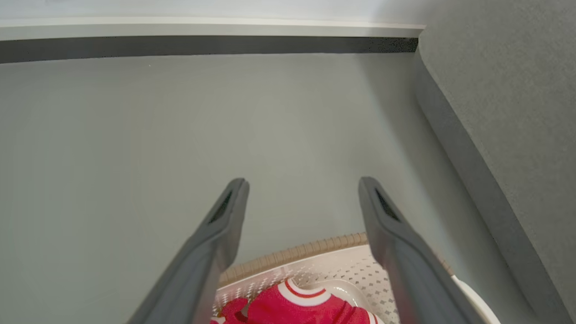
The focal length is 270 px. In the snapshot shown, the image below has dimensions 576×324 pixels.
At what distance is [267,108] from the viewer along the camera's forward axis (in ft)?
1.585

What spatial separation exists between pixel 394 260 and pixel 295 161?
0.380 m

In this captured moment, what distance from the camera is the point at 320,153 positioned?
1.537 feet

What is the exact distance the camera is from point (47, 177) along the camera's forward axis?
342mm

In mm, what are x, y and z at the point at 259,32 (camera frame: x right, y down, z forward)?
(-50, -233, 488)

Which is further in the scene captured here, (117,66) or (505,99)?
(117,66)

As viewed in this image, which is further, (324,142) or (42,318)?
(324,142)

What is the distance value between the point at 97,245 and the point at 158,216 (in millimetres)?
73

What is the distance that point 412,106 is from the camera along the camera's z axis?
0.581 m

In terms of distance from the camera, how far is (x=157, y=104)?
43.0 centimetres

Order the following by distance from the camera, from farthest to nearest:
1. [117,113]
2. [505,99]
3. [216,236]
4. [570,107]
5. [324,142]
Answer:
[324,142] → [117,113] → [505,99] → [570,107] → [216,236]

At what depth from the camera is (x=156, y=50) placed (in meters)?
0.461

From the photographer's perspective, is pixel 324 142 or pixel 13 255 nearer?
pixel 13 255

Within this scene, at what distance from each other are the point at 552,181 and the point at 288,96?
401 mm

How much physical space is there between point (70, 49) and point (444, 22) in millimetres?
563

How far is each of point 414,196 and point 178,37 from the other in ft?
1.580

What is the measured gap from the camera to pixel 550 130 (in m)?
0.280

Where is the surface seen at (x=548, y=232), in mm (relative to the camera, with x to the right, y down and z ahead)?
(305, 83, 292)

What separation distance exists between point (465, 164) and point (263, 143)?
0.310 meters

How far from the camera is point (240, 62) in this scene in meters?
0.514

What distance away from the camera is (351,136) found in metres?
0.503

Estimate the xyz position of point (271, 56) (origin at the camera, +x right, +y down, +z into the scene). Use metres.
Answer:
(-0.032, -0.213, 0.543)

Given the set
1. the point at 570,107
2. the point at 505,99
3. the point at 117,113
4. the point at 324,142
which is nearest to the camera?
the point at 570,107
